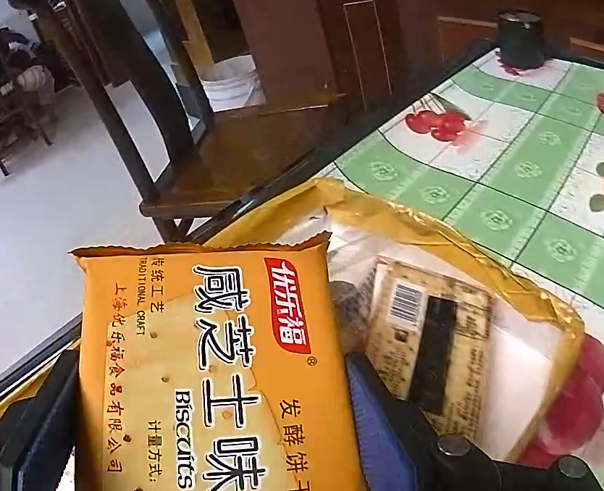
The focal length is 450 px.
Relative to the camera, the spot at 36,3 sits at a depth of 587 millimeters.
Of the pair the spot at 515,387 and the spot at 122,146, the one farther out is the spot at 122,146.
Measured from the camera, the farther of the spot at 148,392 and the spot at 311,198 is the spot at 311,198.
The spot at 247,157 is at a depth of 960 millimeters.
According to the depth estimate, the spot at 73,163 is 2328 millimeters from the camera.
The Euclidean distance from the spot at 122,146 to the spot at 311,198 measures 650 millimeters.
